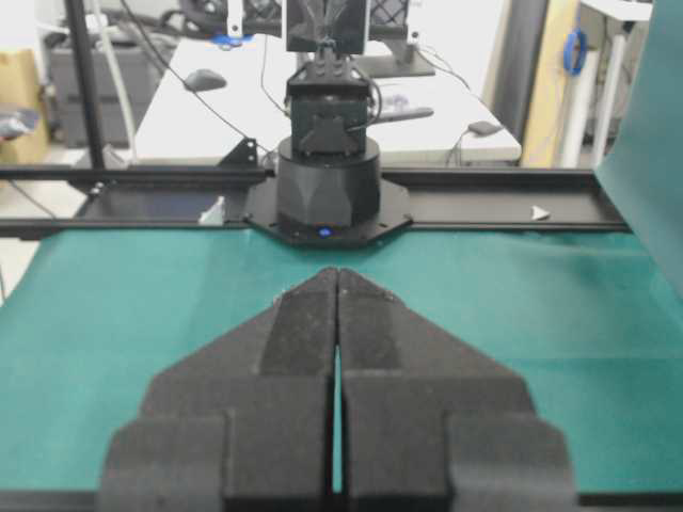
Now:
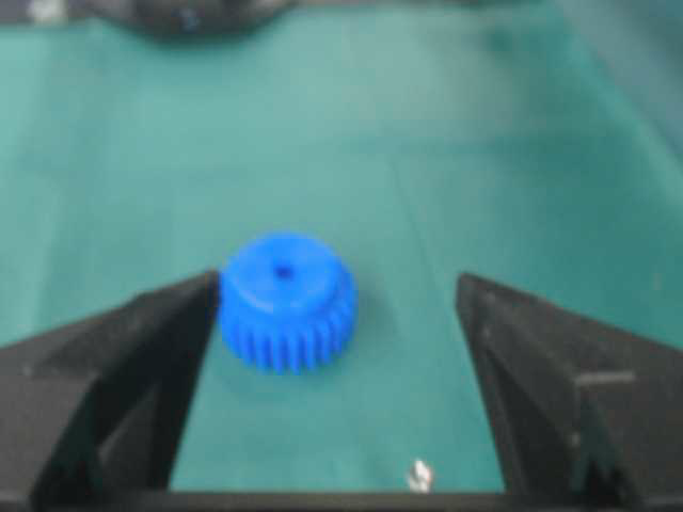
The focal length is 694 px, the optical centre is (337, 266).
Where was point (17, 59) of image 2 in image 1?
[182, 251]
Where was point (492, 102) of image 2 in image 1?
[579, 322]
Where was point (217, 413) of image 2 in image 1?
out of view
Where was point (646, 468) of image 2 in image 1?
on the gripper
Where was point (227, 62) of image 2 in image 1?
[351, 268]
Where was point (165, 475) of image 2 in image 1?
on the gripper
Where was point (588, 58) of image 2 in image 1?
[668, 290]
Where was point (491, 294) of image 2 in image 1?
on the gripper
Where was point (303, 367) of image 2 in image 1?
out of view
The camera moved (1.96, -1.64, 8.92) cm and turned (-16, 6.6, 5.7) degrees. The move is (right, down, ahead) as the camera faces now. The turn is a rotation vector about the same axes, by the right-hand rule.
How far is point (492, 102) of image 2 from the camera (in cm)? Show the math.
Match in image 1: (579, 322)
Lens distortion: small
Without the rotation = (579, 322) rotated by (16, -6.6, -5.7) degrees = (491, 107)
Disparity in y = 107 - 102 = 5 px, too small to triangulate
Depth ≈ 58.4 cm
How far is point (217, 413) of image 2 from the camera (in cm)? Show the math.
Match in image 1: out of view, so can't triangulate
Depth ≈ 36.8 cm
